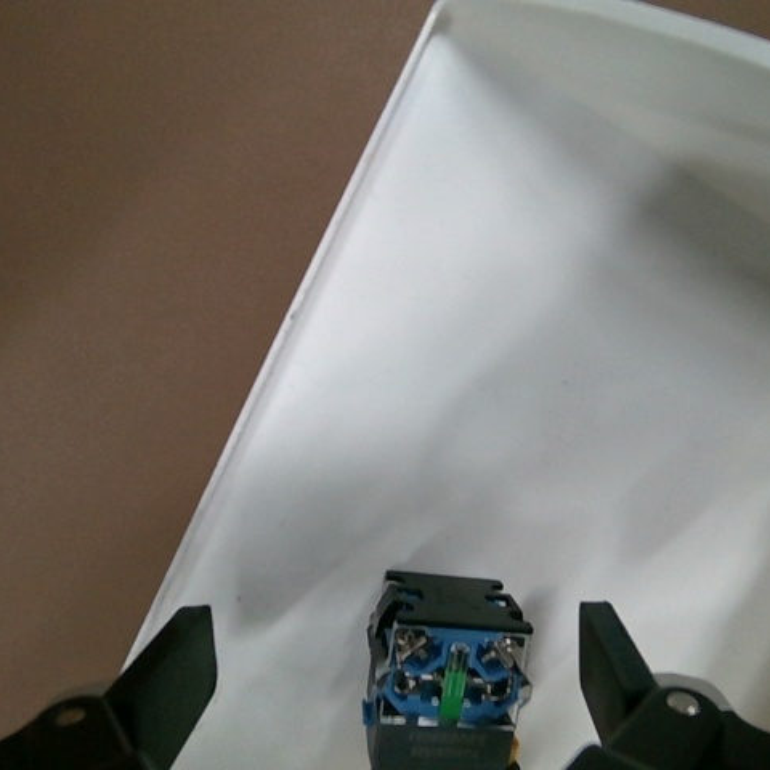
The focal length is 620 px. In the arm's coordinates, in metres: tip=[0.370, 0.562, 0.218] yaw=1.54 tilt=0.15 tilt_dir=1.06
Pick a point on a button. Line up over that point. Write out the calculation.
Button: pixel (448, 666)
Where the gripper would land: (396, 613)
Error right in the picture ≈ 0.011 m
Error up in the picture ≈ -0.005 m
Picture right, in the arm's axes = (cos(yaw), sin(yaw)) = (cos(1.54), sin(1.54)) = (0.031, 1.000)
Picture up, in the arm's axes = (-sin(yaw), cos(yaw)) = (-1.000, 0.031)
Move = error right · picture right + error up · picture up = 0.011 · (0.031, 1.000) + (-0.005) · (-1.000, 0.031) = (0.005, 0.011) m
Target = tip + move = (0.370, 0.562) + (0.005, 0.011) = (0.375, 0.573) m
Distance to move = √(0.005² + 0.011²) = 0.012 m
Lined up already (within 0.02 m)? 0.012 < 0.02, so yes
